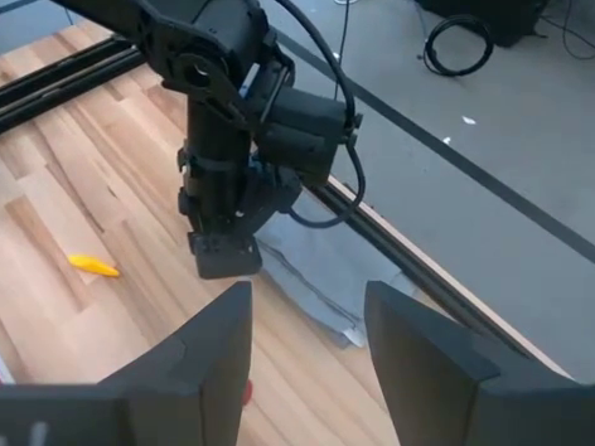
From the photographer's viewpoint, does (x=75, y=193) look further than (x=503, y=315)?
No

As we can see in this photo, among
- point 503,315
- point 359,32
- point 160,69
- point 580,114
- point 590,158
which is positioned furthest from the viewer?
point 359,32

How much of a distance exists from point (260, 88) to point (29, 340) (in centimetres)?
37.0

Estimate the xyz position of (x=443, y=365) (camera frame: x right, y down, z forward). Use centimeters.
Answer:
(2.4, 2.4, 6.8)

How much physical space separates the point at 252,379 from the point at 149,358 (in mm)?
385

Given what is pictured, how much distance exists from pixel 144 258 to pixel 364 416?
304 mm

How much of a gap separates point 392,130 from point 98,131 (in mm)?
1428

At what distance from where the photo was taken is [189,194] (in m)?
0.379

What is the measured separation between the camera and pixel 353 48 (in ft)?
6.893

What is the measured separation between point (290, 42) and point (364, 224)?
1.865 m

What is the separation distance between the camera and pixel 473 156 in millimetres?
1747

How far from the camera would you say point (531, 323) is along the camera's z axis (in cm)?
137.7

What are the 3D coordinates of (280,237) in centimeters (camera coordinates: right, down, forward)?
(-2.1, 1.8, 49.5)

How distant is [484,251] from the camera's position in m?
1.511

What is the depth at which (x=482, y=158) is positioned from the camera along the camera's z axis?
1.745 m

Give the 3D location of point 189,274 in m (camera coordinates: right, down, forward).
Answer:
(-0.129, 0.061, 0.481)

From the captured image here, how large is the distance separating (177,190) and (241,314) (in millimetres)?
489

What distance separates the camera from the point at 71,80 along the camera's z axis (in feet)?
2.082

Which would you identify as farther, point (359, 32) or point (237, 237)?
point (359, 32)

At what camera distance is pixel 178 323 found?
17.63 inches

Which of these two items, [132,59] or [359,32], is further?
[359,32]

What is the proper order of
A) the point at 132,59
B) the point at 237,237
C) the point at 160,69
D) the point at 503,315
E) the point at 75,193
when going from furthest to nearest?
the point at 503,315
the point at 132,59
the point at 75,193
the point at 237,237
the point at 160,69

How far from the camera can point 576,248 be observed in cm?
154.0
